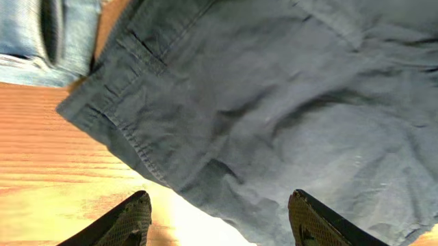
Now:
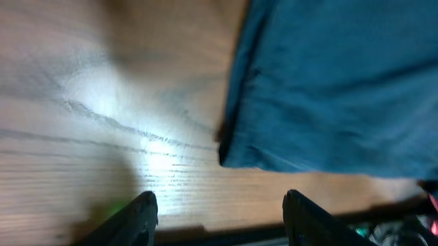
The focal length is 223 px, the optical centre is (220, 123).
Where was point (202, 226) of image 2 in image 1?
out of view
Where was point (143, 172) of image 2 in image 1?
out of view
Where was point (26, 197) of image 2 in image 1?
out of view
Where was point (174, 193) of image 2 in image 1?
out of view
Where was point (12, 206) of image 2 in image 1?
out of view
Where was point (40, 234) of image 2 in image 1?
out of view
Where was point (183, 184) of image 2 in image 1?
out of view
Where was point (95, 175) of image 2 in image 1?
out of view
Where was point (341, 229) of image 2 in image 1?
on the gripper
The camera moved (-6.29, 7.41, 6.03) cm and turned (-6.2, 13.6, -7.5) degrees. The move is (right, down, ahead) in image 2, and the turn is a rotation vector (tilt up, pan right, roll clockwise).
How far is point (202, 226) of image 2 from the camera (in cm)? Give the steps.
Same point in image 1: out of view, so can't triangulate
Depth by eye ≈ 26.2 cm
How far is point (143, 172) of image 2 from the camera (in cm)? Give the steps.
Same point in image 1: out of view, so can't triangulate
Depth by eye ≈ 20.4 cm
